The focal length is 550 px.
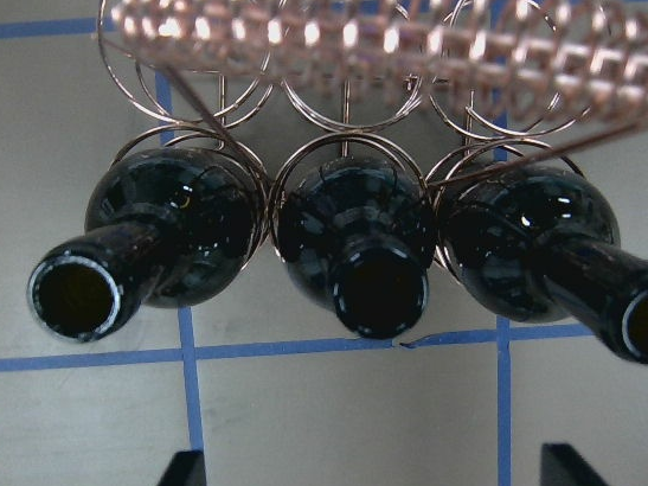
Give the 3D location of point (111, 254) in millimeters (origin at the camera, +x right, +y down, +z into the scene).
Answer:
(-59, 3, 152)

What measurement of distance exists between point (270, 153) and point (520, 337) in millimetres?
233

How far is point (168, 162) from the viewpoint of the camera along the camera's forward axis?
230mm

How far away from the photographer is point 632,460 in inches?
16.75

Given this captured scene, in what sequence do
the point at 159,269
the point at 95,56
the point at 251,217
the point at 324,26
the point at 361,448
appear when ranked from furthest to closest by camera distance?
1. the point at 361,448
2. the point at 95,56
3. the point at 251,217
4. the point at 159,269
5. the point at 324,26

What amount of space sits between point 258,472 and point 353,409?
0.295 ft

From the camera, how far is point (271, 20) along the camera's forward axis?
0.10 m

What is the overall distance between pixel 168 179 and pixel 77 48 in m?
0.22

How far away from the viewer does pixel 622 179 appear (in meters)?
0.40

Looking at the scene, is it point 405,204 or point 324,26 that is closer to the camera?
point 324,26

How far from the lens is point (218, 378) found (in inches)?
16.41

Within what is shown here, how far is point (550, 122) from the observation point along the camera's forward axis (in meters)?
0.39

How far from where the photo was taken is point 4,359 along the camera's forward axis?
1.360ft

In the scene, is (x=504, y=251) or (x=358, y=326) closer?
(x=358, y=326)

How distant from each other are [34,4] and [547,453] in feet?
1.37

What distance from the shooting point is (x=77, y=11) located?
0.38 m

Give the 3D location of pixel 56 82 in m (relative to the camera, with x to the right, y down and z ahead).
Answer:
(-0.188, -0.113, 0.389)

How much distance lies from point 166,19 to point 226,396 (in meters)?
0.36

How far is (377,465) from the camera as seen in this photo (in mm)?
426

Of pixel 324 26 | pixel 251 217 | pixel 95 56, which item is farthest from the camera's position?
pixel 95 56

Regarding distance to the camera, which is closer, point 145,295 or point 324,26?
point 324,26

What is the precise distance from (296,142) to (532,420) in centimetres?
27.9

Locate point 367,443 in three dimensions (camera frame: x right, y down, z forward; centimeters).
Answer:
(3.4, 15.7, 42.4)
